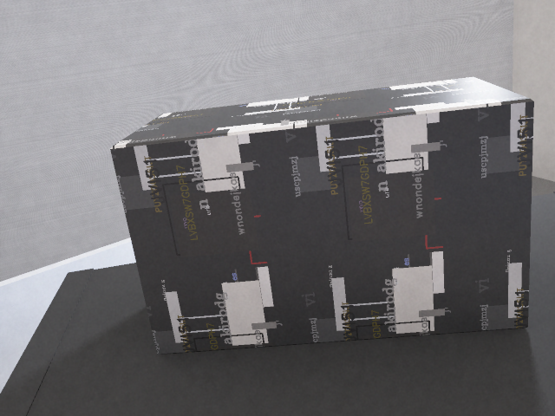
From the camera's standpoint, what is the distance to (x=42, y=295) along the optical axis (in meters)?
0.88

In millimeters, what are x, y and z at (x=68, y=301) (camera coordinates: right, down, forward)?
(-92, 41, 240)

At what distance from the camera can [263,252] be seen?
175mm

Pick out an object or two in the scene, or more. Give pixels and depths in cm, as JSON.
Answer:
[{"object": "box", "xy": [333, 217], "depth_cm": 16.9}]

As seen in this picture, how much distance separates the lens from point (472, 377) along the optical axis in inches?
6.26

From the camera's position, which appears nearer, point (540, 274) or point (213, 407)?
point (213, 407)

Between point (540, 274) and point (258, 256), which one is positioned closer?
point (258, 256)

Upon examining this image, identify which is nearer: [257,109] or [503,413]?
[503,413]

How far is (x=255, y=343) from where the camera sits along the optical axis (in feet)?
0.61

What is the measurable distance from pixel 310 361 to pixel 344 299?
0.91 inches

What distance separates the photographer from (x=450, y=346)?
0.17m

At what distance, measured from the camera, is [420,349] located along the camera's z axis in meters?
0.17

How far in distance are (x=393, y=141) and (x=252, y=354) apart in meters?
0.08

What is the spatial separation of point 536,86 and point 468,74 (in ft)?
1.48

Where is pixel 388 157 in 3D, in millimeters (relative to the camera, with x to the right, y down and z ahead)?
(33, -15, 162)

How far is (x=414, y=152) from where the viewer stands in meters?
0.16

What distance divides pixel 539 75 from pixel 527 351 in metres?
3.91

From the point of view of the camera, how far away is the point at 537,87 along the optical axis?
363.6 cm
